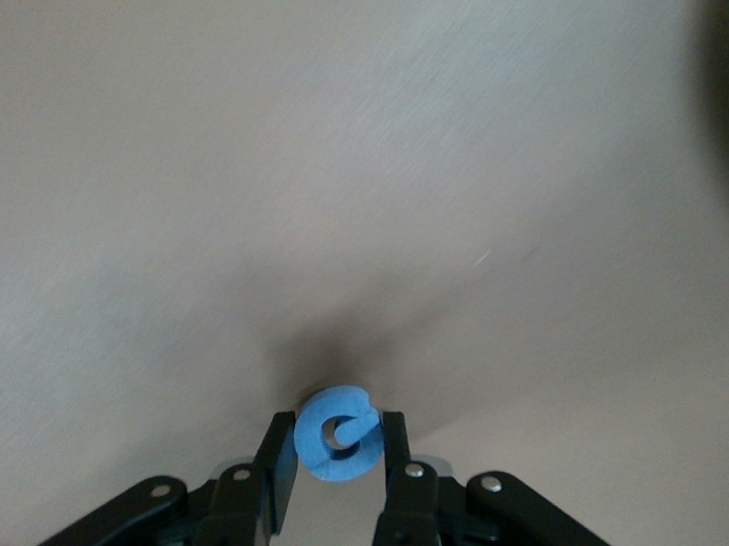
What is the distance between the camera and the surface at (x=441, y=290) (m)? 0.162 m
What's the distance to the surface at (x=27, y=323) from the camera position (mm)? 154 mm
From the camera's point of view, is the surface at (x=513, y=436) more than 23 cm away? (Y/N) N
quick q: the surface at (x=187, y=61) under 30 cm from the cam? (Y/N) Y
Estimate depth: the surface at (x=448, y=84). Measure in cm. 15.2 cm
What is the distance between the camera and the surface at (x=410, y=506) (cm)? 9.8 cm
